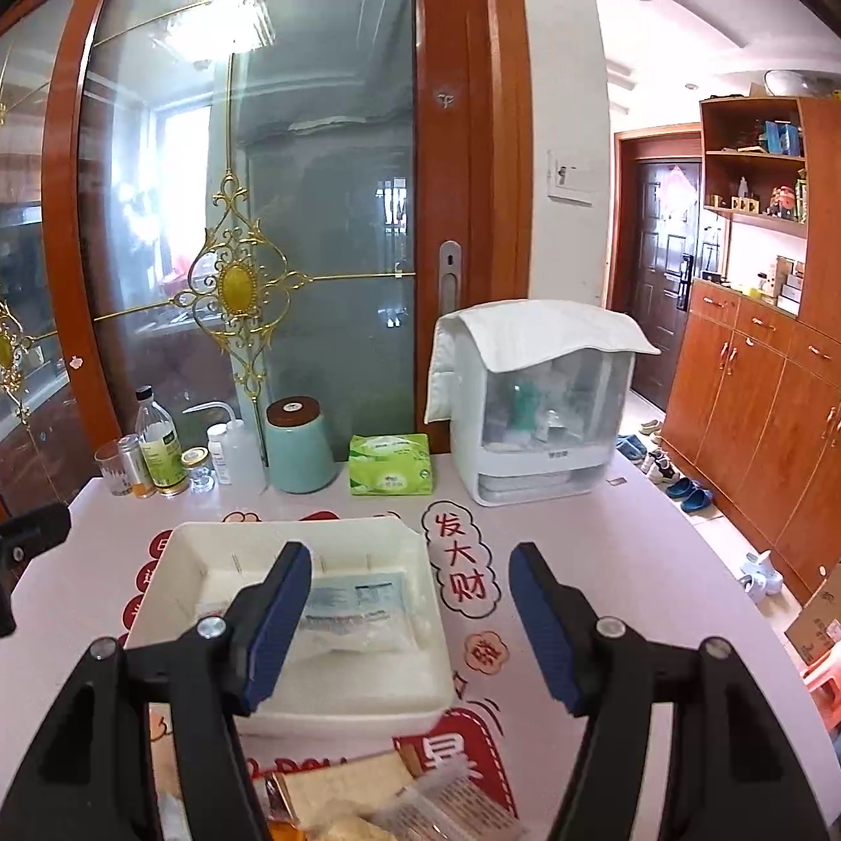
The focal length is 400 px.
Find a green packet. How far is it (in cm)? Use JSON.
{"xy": [388, 465], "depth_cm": 59.7}
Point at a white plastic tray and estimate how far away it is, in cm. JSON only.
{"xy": [338, 693], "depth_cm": 33.4}
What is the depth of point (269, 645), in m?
0.080
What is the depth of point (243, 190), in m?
0.475
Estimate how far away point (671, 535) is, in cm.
51.4
